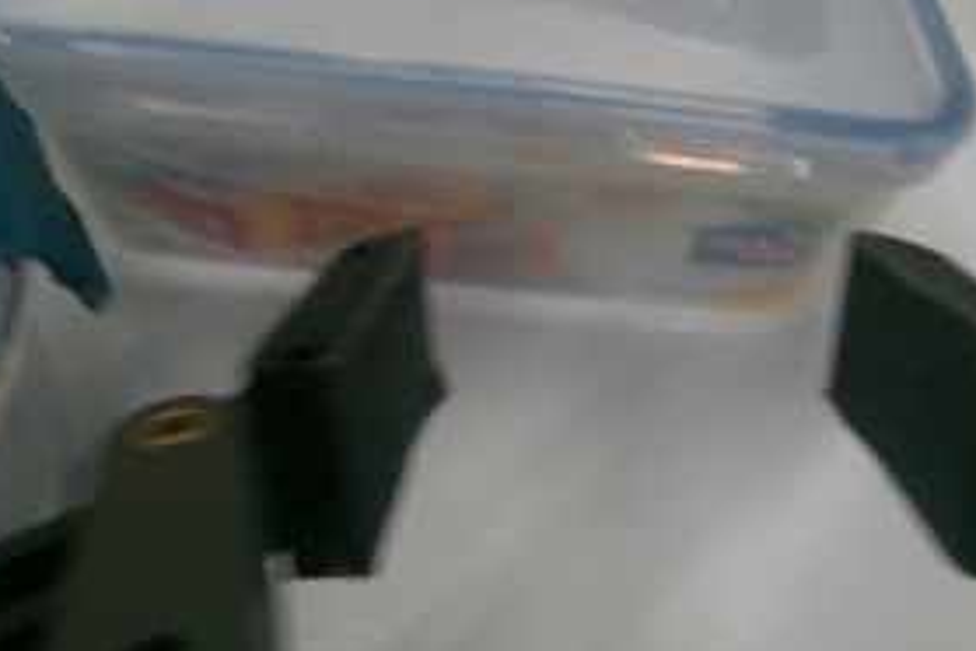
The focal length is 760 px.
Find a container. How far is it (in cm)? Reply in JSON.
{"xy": [606, 78], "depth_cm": 13.7}
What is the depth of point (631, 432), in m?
0.170
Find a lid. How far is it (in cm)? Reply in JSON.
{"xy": [729, 1], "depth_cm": 15.3}
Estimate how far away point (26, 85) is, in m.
0.129
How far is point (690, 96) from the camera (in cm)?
13.5
